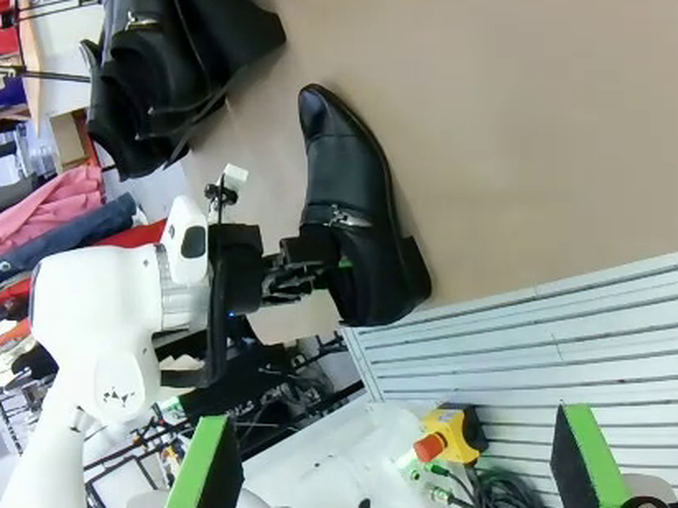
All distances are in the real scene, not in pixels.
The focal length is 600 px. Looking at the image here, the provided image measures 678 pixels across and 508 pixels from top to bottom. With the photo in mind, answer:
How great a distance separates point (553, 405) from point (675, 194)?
1.459 feet

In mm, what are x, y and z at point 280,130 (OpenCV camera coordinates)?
(-78, -162, 777)

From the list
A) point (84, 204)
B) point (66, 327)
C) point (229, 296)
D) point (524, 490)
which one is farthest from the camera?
point (84, 204)

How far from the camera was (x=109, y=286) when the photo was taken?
528 millimetres

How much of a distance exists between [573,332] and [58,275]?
22.18 inches

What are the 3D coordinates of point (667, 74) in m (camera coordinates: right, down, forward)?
(0.214, -0.119, 0.340)

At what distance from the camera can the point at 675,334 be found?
0.55 meters

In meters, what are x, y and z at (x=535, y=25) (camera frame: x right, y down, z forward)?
(0.146, -0.173, 0.411)

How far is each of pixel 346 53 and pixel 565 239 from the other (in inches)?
11.99

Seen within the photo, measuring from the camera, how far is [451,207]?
1.852ft

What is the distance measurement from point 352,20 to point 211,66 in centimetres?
20.2

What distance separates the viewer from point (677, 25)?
1.047ft

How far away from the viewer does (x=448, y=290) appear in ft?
2.01

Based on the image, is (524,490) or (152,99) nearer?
(152,99)

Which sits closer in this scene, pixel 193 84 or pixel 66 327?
pixel 66 327

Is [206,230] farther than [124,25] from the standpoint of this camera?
No

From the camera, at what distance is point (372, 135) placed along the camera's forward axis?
620 mm

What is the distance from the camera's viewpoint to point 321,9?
2.021 ft

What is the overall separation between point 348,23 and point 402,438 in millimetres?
677

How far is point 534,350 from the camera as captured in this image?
0.73 metres

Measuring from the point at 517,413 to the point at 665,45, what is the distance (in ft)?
1.95

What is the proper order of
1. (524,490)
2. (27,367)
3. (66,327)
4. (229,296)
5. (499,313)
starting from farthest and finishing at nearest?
(27,367) > (524,490) > (499,313) > (229,296) > (66,327)

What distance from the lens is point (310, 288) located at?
647 millimetres
